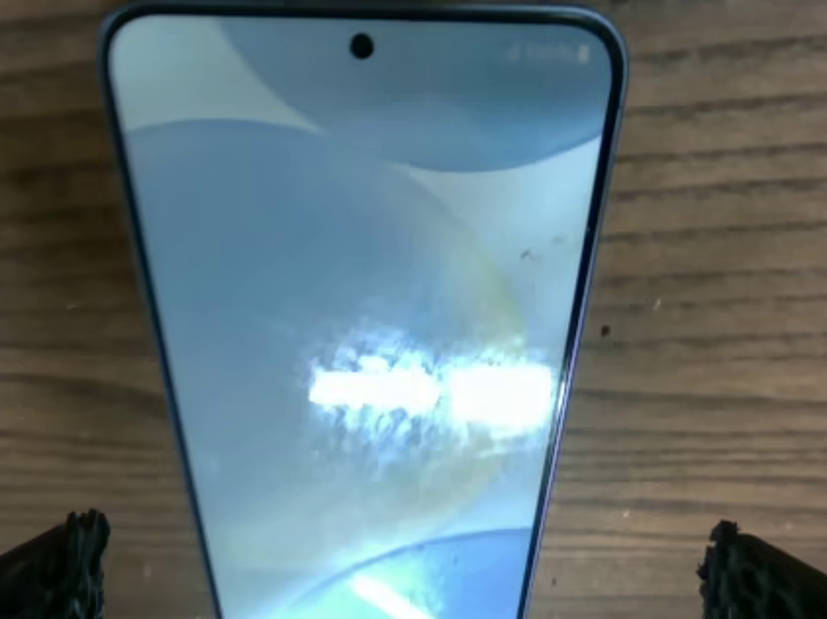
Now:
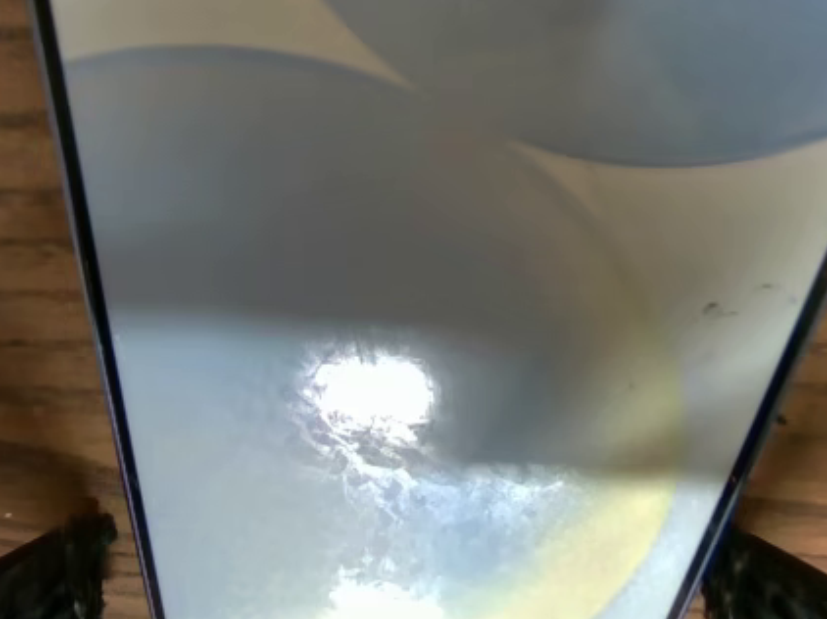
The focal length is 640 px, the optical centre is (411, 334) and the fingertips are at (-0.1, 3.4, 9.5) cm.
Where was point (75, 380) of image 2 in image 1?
[136, 334]
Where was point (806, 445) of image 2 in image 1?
[625, 350]
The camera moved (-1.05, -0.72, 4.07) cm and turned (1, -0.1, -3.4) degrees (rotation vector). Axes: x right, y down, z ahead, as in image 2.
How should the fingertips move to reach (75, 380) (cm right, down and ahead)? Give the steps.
Same point in image 1: (136, 334)
Lens distortion: small
Without the rotation = (136, 334) rotated by (-1, 0.1, 3.4) degrees = (137, 329)
Shift in x = 137 - 75 = 62 px
Pixels from centre = 137 - 411 = -274 px
Depth = (focal length × move right - pixels from centre × move ahead) / shift = (640 × (-1.05) - (-274) × 4.07) / 62 = (-672 - (-1115.18)) / 62 = 443.18 / 62 = 7.1 cm
Right of the camera = (x - centre x) × depth / focal length = (75 - 411) × 7.1 / 640 = -3.7 cm
Down from the camera = (y - centre y) × depth / focal length = (380 - 334) × 7.1 / 640 = 0.5 cm
Offset = (right, down, depth) - fingertips = (-3.7, 0.5, 7.1) - (-0.1, 3.4, 9.5) = (-3.6, -2.9, -2.4) cm
Between the fingers? no
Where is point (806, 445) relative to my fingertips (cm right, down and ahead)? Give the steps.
Same point in image 1: (625, 350)
Lens distortion: small
Without the rotation = (625, 350) rotated by (-1, 0.1, 3.4) degrees = (625, 374)
Shift in x = 625 - 806 = -181 px
Pixels from centre = 625 - 411 = 214 px
Depth = (focal length × move right - pixels from centre × move ahead) / shift = (640 × (-1.05) - 214 × 4.07) / (-181) = (-672 - 870.98) / (-181) = -1542.98 / (-181) = 8.5 cm
Right of the camera = (x - centre x) × depth / focal length = (806 - 411) × 8.5 / 640 = 5.2 cm
Down from the camera = (y - centre y) × depth / focal length = (445 - 334) × 8.5 / 640 = 1.5 cm
Offset = (right, down, depth) - fingertips = (5.2, 1.5, 8.5) - (-0.1, 3.4, 9.5) = (5.3, -1.9, -1.0) cm
Between the fingers? no
